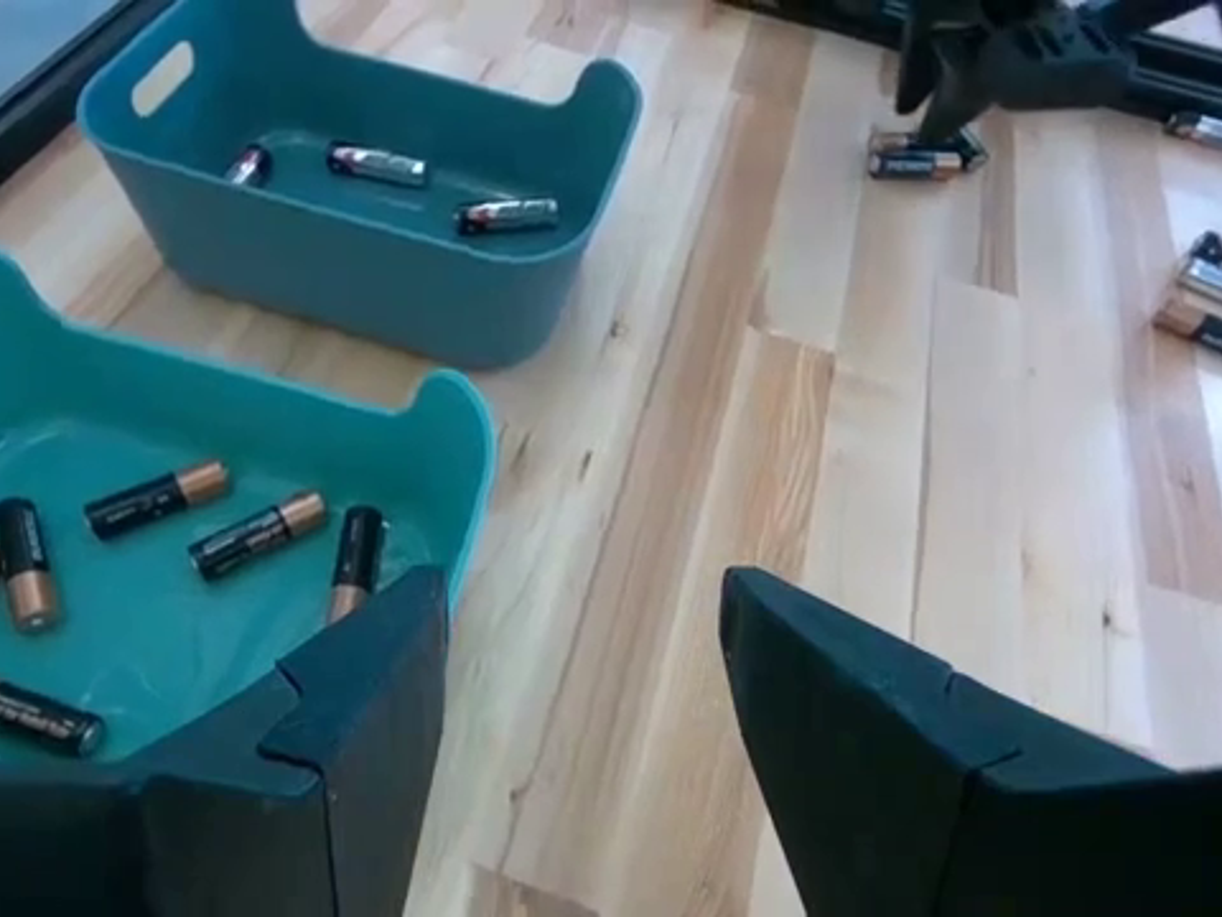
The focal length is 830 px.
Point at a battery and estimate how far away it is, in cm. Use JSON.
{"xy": [388, 166], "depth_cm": 41.2}
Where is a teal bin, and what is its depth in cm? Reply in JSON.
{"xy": [337, 250], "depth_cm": 30.9}
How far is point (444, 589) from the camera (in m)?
0.099
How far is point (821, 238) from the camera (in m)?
0.435
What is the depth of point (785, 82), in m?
0.513
